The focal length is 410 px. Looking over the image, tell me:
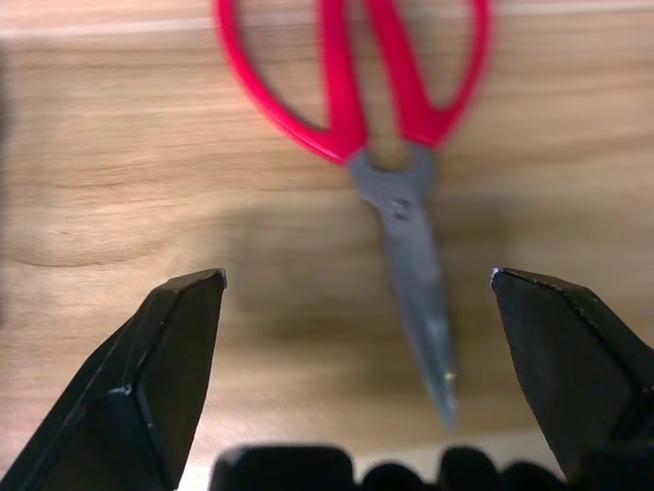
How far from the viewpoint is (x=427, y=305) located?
0.120 metres

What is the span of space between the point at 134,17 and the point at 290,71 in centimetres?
5.6

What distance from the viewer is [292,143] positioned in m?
0.131

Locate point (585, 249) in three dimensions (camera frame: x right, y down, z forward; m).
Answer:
(0.084, 0.000, 0.129)

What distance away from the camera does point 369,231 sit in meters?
0.127

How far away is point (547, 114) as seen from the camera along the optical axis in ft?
0.449

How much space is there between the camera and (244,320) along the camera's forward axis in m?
0.121

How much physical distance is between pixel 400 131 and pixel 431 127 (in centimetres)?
1.0

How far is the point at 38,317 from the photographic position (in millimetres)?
119

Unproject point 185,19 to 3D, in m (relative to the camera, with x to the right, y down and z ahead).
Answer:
(-0.048, -0.078, 0.136)

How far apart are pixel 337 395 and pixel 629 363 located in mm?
76

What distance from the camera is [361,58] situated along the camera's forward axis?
0.449ft

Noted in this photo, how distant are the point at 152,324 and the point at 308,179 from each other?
0.240 ft

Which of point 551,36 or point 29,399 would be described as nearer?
point 29,399

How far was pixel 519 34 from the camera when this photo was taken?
14.1cm

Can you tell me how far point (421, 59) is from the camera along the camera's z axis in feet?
0.453

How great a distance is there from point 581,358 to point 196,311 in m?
0.074

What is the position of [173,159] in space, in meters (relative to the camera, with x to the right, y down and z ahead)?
(-0.049, -0.029, 0.129)

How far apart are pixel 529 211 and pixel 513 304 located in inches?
1.90
